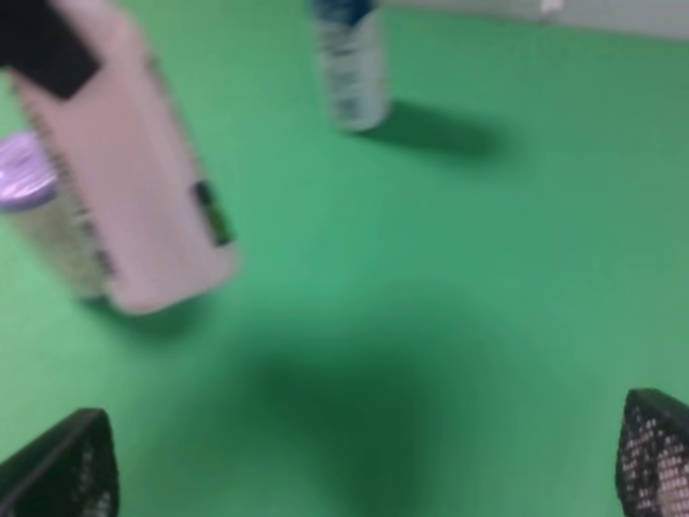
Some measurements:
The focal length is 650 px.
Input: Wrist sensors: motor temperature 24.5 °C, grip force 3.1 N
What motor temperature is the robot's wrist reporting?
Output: The wrist motor temperature is 24.5 °C.
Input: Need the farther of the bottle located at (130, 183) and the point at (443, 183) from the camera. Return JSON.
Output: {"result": "point at (443, 183)"}
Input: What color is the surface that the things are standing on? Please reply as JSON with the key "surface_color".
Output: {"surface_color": "green"}
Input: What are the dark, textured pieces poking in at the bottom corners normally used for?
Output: They are gripper fingers, used for grasping and holding objects.
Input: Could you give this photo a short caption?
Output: Blurry containers seen from a gripper camera
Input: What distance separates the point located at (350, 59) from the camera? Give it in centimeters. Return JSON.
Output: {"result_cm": 45.4}
